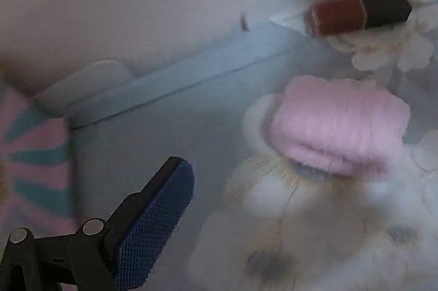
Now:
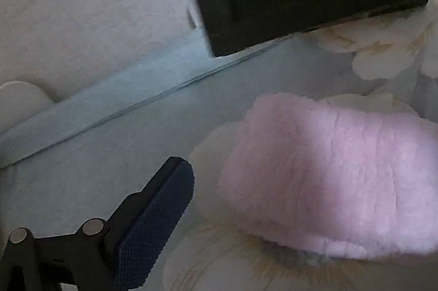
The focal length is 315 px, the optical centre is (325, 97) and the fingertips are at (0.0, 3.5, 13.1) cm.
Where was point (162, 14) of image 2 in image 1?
[224, 19]
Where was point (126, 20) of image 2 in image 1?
[198, 23]
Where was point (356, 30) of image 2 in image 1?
[356, 38]
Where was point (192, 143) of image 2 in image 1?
[243, 107]
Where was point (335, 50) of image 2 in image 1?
[341, 50]
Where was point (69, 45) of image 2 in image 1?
[151, 38]
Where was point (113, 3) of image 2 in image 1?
[190, 11]
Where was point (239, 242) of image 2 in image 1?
[276, 164]
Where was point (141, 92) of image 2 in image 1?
[206, 72]
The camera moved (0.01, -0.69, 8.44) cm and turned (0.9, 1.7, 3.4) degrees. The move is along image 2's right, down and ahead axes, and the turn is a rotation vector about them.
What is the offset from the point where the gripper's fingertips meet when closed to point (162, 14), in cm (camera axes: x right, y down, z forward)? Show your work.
In image 1: (224, 19)
Lens distortion: too large to triangulate
Depth by eye ≈ 18.0 cm
Right of the camera ≈ -10.6 cm
Down from the camera ≈ -5.4 cm
Offset = (right, down, depth) - fingertips = (-10.6, -5.4, 18.0) - (0.0, 3.5, 13.1) = (-10.6, -8.9, 4.9) cm
Between the fingers? no
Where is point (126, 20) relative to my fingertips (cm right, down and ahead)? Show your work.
In image 1: (198, 23)
Lens distortion: too large to triangulate
Depth by eye ≈ 16.7 cm
Right of the camera ≈ -12.6 cm
Down from the camera ≈ -4.9 cm
Offset = (right, down, depth) - fingertips = (-12.6, -4.9, 16.7) - (0.0, 3.5, 13.1) = (-12.6, -8.4, 3.6) cm
Between the fingers? no
